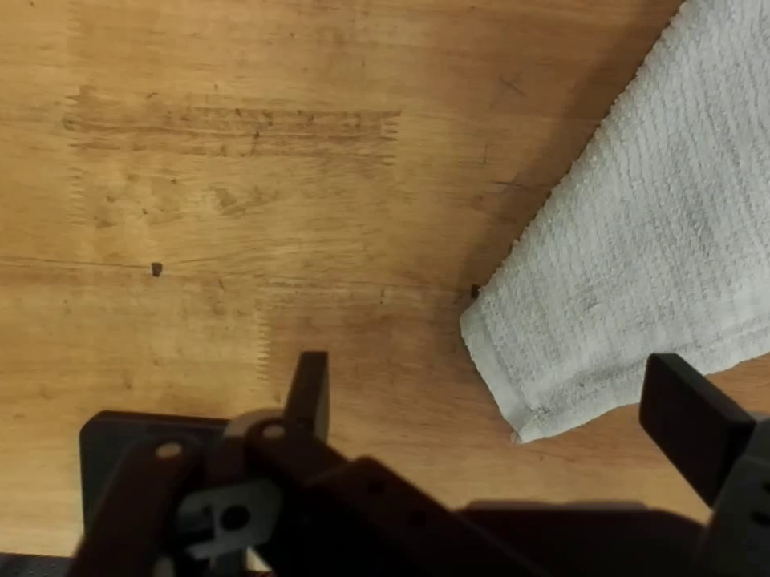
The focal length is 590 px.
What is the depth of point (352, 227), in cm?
24.8
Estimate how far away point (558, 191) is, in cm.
23.4
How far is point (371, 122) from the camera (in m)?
0.238
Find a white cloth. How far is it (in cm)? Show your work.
Location: (700, 251)
Edge pixels: (639, 69), (743, 359)
Span in the image = √((743 − 639)² + (359 − 69)²) = 308 px
Physical span ≈ 13.1 cm
Depth = focal length × physical span ÷ span in the image = 590 × 13.1 ÷ 308 = 25.1 cm
